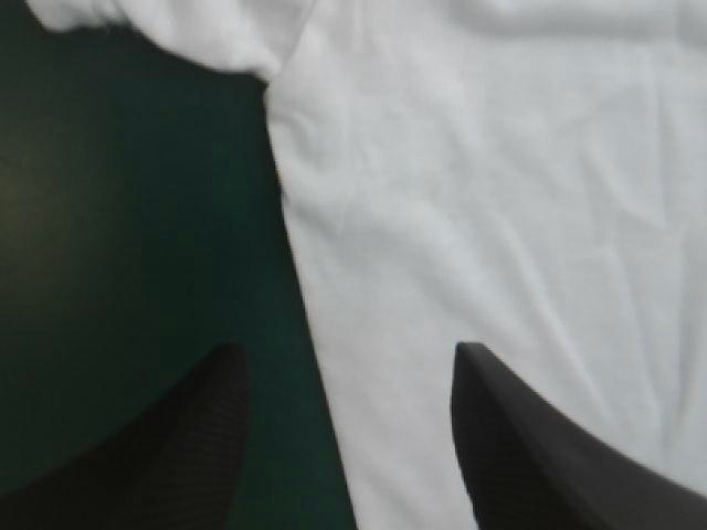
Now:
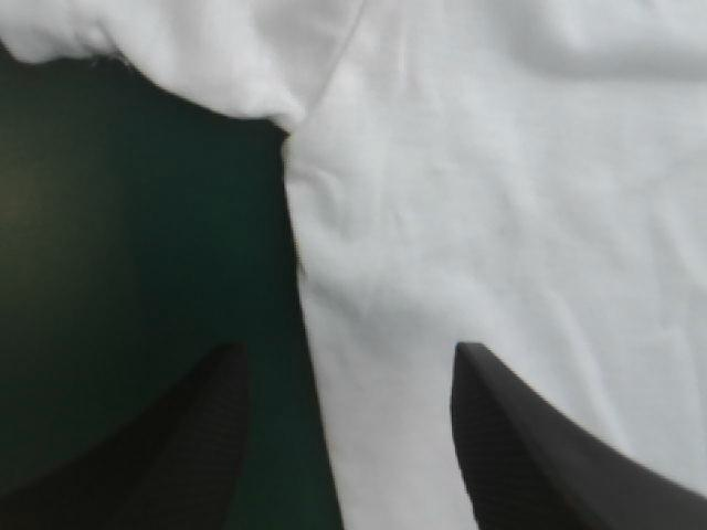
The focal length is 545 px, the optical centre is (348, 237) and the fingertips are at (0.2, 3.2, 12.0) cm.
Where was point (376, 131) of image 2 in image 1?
[340, 81]
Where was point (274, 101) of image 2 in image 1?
[254, 57]
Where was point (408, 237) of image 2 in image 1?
[373, 169]
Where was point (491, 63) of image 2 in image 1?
[434, 24]
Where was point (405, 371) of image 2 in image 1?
[377, 281]
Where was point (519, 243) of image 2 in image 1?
[468, 175]
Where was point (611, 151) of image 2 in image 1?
[541, 97]
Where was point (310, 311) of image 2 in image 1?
[294, 231]
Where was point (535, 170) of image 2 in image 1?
[477, 114]
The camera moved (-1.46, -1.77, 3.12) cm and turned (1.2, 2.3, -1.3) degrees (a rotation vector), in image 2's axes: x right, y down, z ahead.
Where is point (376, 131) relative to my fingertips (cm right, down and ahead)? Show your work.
Match in image 1: (340, 81)
Lens distortion: small
With the camera's turn undone = (340, 81) rotated by (-1.2, -2.3, 1.3) degrees = (322, 93)
Disparity in x = 322 - 376 = -54 px
Pixels from centre = 322 - 348 = -26 px
Depth = (focal length * move right - pixels from centre * move ahead) / disparity = (545 * (-1.46) - (-26) * 3.12) / (-54) = (-795.7 - (-81.12)) / (-54) = -714.58 / (-54) = 13.2 cm
Right of the camera = (x - centre x) * depth / focal length = (376 - 348) * 13.2 / 545 = 0.7 cm
Down from the camera = (y - centre y) * depth / focal length = (131 - 237) * 13.2 / 545 = -2.6 cm
Offset = (right, down, depth) - fingertips = (0.7, -2.6, 13.2) - (0.2, 3.2, 12.0) = (0.5, -5.8, 1.2) cm
Between the fingers? no
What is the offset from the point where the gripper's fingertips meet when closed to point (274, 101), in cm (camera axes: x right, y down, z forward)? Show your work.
Match in image 1: (254, 57)
Lens distortion: small
With the camera's turn undone = (254, 57) rotated by (-1.2, -2.3, 1.3) degrees = (236, 66)
Disparity in x = 236 - 274 = -38 px
Pixels from centre = 236 - 348 = -112 px
Depth = (focal length * move right - pixels from centre * move ahead) / disparity = (545 * (-1.46) - (-112) * 3.12) / (-38) = (-795.7 - (-349.44)) / (-38) = -446.26 / (-38) = 11.7 cm
Right of the camera = (x - centre x) * depth / focal length = (274 - 348) * 11.7 / 545 = -1.6 cm
Down from the camera = (y - centre y) * depth / focal length = (101 - 237) * 11.7 / 545 = -2.9 cm
Offset = (right, down, depth) - fingertips = (-1.6, -2.9, 11.7) - (0.2, 3.2, 12.0) = (-1.8, -6.1, -0.3) cm
Between the fingers? no
